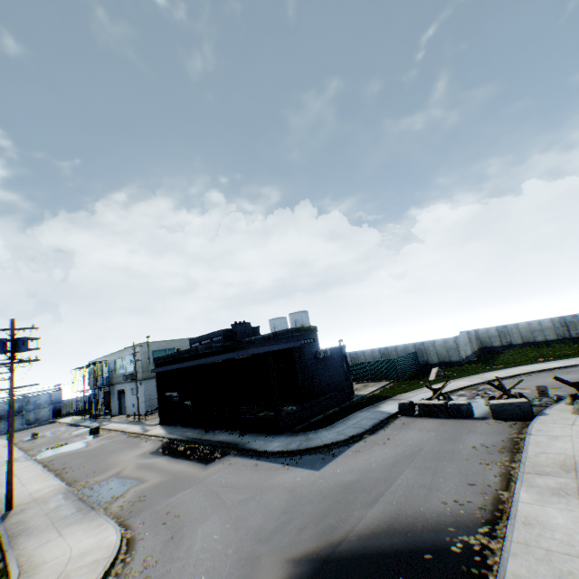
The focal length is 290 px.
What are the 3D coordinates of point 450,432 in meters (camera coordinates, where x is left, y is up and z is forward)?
(-8.32, -7.43, 15.01)

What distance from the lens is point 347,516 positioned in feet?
31.3

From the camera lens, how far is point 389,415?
1933 centimetres

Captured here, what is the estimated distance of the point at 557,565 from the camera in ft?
20.2

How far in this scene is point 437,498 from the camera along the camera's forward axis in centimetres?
964

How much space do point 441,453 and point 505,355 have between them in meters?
30.1

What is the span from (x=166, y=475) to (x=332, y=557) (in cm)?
1219

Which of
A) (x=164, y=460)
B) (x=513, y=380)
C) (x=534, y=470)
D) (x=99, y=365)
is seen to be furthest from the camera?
(x=99, y=365)

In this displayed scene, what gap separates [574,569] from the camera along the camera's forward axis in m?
6.00

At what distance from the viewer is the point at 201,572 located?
8188mm

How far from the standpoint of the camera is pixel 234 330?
99.5 ft

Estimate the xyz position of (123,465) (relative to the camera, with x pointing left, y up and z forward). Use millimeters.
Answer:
(11281, -11957, 19672)

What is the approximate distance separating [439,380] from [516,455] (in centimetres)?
1771

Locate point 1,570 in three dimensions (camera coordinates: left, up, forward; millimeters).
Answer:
(9767, -9521, 9812)

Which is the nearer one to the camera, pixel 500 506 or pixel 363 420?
pixel 500 506

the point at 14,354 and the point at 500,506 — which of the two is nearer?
the point at 500,506

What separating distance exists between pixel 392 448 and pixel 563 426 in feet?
24.4

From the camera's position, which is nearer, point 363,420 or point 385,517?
point 385,517

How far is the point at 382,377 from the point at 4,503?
1254 inches

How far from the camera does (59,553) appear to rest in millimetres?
10078

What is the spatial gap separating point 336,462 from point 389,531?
18.3ft

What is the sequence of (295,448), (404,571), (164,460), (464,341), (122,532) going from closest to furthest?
(404,571) < (122,532) < (295,448) < (164,460) < (464,341)

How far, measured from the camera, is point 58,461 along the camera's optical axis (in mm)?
23984
